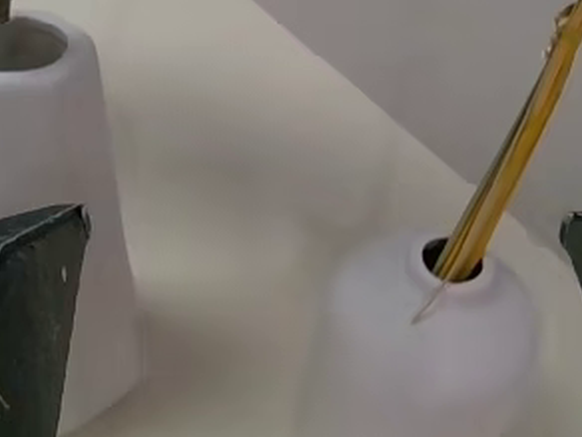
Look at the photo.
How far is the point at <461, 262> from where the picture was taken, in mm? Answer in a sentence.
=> The camera is 223 mm from the point at <461, 262>.
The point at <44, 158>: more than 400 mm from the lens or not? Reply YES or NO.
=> NO
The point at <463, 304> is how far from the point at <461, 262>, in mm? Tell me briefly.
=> Straight line: 14 mm.
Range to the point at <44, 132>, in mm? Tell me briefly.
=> Approximately 209 mm.
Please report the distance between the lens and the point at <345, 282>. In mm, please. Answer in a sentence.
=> Its depth is about 253 mm.
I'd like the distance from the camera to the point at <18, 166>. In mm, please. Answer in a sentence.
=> The depth is 209 mm.
